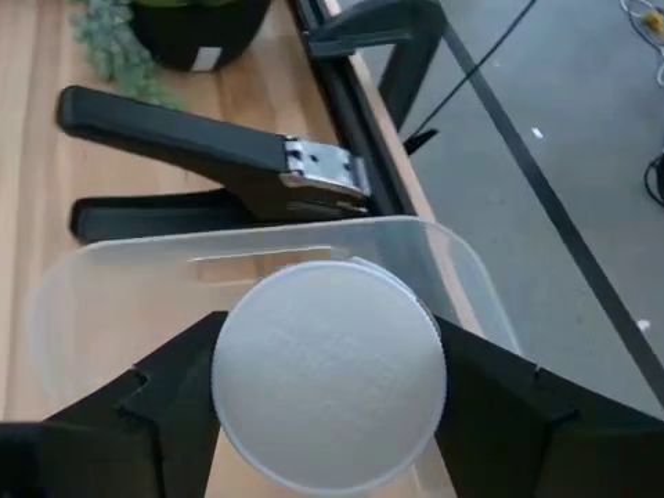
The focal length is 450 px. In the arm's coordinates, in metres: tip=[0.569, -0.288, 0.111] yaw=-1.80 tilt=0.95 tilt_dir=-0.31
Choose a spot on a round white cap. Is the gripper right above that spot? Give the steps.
Round white cap: at (327, 374)
Spot straight below the gripper: (329, 328)
Error right in the picture ≈ -0.005 m
Error up in the picture ≈ -0.018 m
Picture right, in the arm's axes = (cos(yaw), sin(yaw)) = (cos(-1.80), sin(-1.80)) = (-0.227, -0.974)
Picture up, in the arm's axes = (-sin(yaw), cos(yaw)) = (0.974, -0.227)
Move = error right × picture right + error up × picture up = -0.005 × (-0.227, -0.974) + (-0.018) × (0.974, -0.227) = (-0.016, 0.009) m
Target = tip + move = (0.569, -0.288) + (-0.016, 0.009) = (0.553, -0.279) m
Distance to move = √((-0.016)² + 0.009²) = 0.018 m
Lined up (within 0.02 m)? 0.018 < 0.02, so yes
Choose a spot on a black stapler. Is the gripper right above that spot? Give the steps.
Black stapler: at (202, 145)
Spot straight below the gripper: (329, 328)
Error right in the picture ≈ -0.040 m
Error up in the picture ≈ 0.084 m
Picture right, in the arm's axes = (cos(yaw), sin(yaw)) = (cos(-1.80), sin(-1.80)) = (-0.227, -0.974)
Picture up, in the arm's axes = (-sin(yaw), cos(yaw)) = (0.974, -0.227)
Move = error right × picture right + error up × picture up = -0.040 × (-0.227, -0.974) + 0.084 × (0.974, -0.227) = (0.091, 0.020) m
Target = tip + move = (0.569, -0.288) + (0.091, 0.020) = (0.660, -0.268) m
Distance to move = √(0.091² + 0.020²) = 0.093 m
Lined up (within 0.02 m)? 0.093 ≥ 0.02, so no
